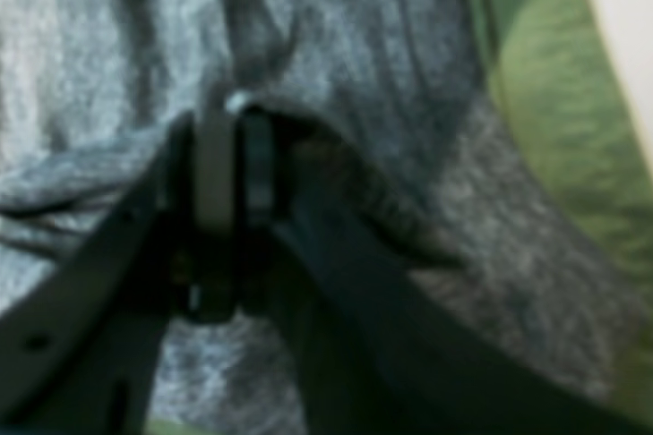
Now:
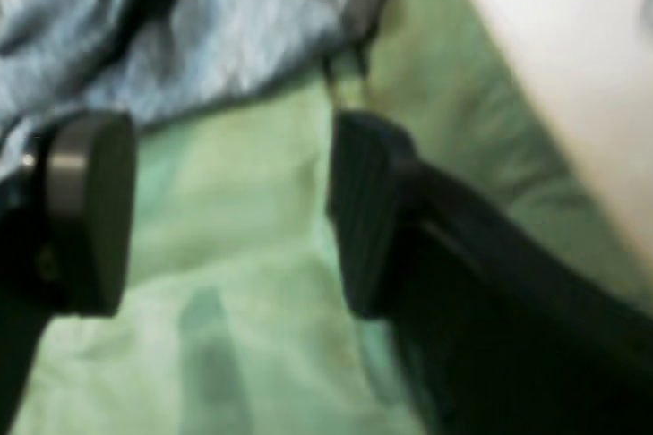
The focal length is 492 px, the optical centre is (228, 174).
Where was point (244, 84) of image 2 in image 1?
hidden
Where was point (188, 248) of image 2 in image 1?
out of view
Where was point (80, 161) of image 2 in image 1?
moved
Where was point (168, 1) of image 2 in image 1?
hidden
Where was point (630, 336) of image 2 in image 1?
on the gripper
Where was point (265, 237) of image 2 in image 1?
out of view
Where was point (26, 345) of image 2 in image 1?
on the gripper
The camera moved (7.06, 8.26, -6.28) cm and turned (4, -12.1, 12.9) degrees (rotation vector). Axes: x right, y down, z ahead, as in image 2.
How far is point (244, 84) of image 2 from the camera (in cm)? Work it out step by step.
In image 1: hidden, so can't triangulate
Depth ≈ 17.1 cm
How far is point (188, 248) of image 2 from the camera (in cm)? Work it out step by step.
In image 1: out of view, so can't triangulate
Depth ≈ 16.6 cm
